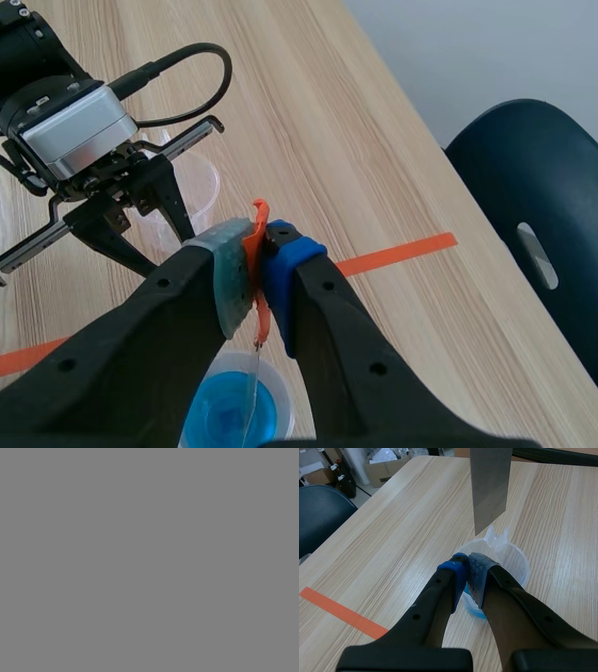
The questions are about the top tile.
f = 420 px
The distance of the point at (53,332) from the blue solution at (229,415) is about 19.3 cm.
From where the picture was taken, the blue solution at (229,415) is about 37.1 cm away.
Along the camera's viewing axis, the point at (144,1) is 66.9 cm out.
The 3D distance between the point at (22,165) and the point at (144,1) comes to 53.5 cm.
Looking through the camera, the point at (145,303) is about 7.9 cm away.
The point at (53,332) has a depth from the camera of 40.2 cm.
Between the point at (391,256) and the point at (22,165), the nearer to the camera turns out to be the point at (22,165).
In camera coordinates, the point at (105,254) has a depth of 25.2 cm.
